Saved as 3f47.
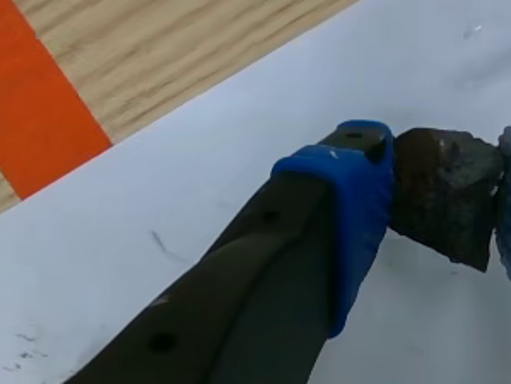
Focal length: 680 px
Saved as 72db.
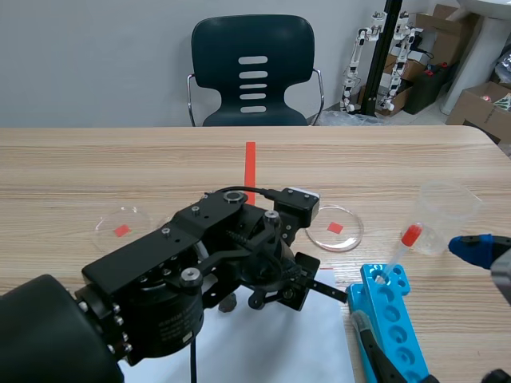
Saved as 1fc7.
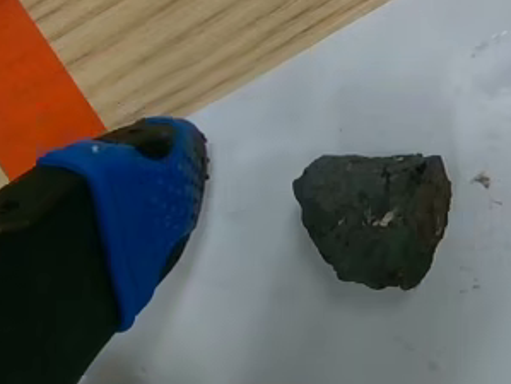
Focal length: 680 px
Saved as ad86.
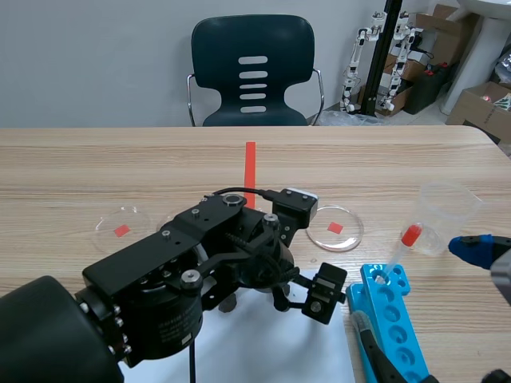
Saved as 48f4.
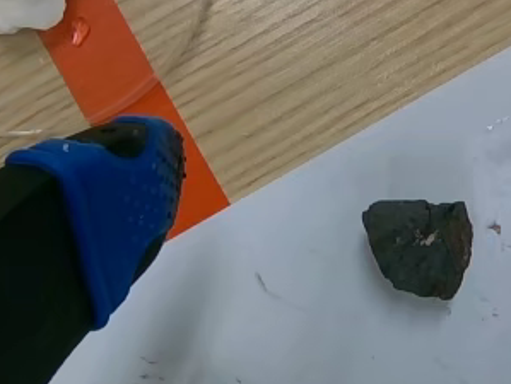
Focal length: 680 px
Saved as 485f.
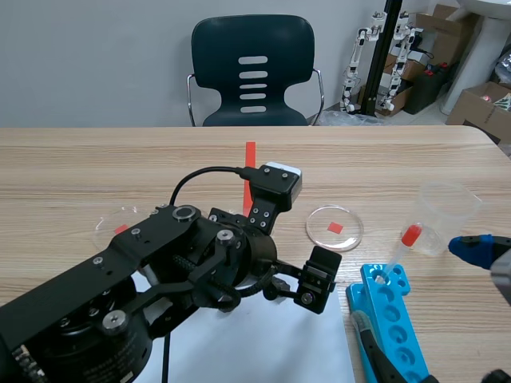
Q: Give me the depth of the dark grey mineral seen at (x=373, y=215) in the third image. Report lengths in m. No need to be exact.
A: 0.11 m
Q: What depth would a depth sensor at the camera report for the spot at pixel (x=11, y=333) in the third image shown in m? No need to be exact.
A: 0.08 m
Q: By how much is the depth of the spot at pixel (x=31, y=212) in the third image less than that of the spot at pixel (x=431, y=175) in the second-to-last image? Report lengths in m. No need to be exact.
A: 0.08 m
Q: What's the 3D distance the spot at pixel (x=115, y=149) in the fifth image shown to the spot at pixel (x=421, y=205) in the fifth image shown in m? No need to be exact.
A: 0.08 m
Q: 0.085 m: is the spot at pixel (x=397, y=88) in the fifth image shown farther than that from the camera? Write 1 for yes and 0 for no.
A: 1
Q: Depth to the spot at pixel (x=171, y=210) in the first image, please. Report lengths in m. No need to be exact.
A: 0.13 m
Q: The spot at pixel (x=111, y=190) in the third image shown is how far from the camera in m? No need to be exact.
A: 0.10 m
